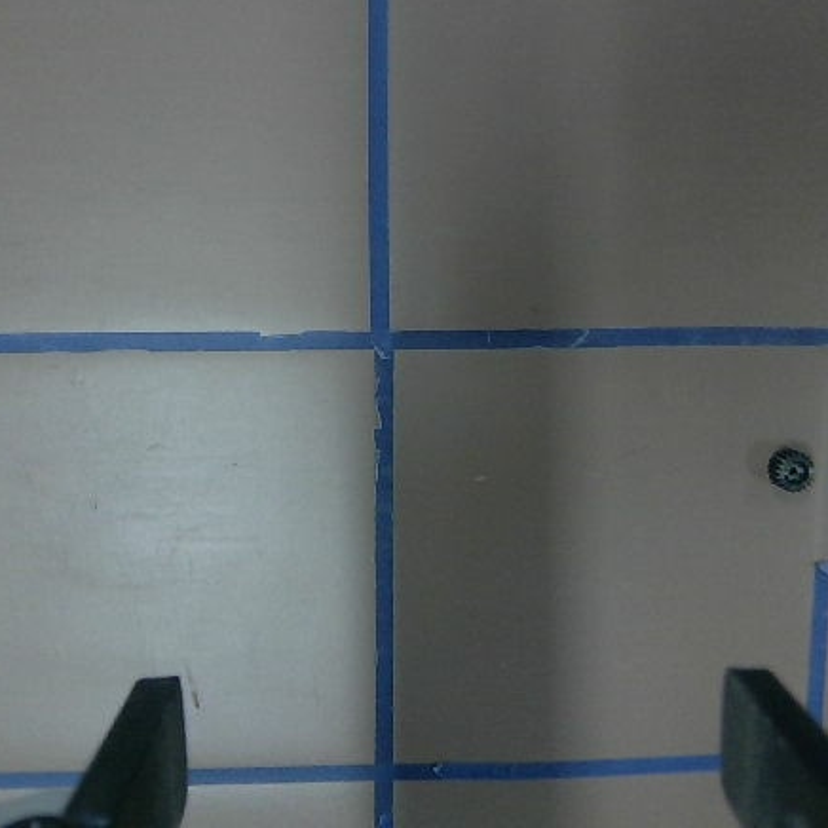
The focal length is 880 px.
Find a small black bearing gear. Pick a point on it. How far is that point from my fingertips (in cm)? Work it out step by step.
Where the fingertips would meet: pixel (447, 691), depth ≈ 16.0 cm
Small black bearing gear: pixel (789, 468), depth ≈ 46.7 cm
Forward = object depth - fingertip depth = 46.7 - 16.0 = 30.7 cm
Right of the fingertips ≈ 20.5 cm
Down from the fingertips ≈ -0.8 cm
Straight-line distance = √(forward² + right² + down²) = √(30.7² + 20.5² + (-0.8)²) = 36.9 cm
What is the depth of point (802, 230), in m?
0.457
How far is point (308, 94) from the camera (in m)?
0.440
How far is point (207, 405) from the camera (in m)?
0.459
